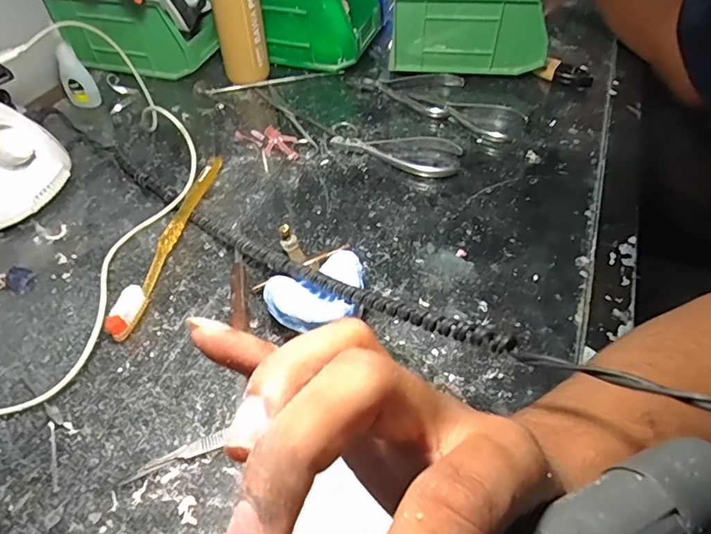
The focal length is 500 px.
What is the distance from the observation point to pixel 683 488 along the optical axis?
0.473ft

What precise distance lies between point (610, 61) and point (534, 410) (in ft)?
1.746

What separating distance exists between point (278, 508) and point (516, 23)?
538 millimetres

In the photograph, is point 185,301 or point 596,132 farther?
point 596,132

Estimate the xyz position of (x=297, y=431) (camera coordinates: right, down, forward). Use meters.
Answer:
(-0.013, 0.037, 0.112)

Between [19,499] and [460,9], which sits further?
[460,9]

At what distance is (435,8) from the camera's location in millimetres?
511

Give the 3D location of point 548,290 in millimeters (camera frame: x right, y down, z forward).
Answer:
(142, 17, 367)

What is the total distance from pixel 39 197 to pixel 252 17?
274mm

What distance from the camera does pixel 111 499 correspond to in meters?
0.276

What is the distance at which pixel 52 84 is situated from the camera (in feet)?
1.846

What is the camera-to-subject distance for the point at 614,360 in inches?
10.51

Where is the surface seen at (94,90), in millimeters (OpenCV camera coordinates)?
(-279, -188, 533)

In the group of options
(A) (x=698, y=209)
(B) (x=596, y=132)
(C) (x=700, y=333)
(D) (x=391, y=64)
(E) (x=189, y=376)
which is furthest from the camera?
(A) (x=698, y=209)

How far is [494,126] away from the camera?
1.702 feet

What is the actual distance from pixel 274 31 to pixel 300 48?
0.035 meters

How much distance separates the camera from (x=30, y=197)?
1.354 feet

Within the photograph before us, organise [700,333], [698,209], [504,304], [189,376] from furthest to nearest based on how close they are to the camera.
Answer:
[698,209]
[504,304]
[189,376]
[700,333]

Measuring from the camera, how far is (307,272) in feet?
1.076

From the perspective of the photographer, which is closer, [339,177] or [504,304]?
[504,304]

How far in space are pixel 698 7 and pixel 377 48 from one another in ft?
1.203

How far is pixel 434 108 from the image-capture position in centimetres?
52.1

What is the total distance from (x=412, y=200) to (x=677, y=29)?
43.4 cm
